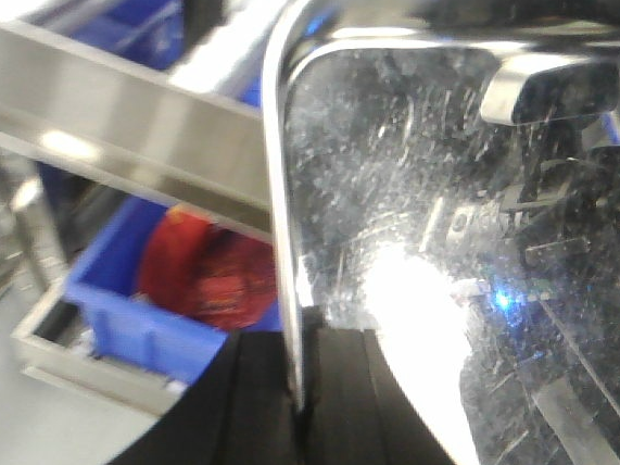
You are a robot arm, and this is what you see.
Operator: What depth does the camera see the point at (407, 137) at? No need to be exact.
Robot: 16cm.
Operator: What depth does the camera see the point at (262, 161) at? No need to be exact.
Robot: 35cm.
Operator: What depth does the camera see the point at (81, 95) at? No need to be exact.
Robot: 35cm.
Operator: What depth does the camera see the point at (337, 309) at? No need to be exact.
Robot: 15cm.
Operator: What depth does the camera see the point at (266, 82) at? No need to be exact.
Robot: 14cm.
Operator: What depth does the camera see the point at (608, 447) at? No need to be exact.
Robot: 18cm.
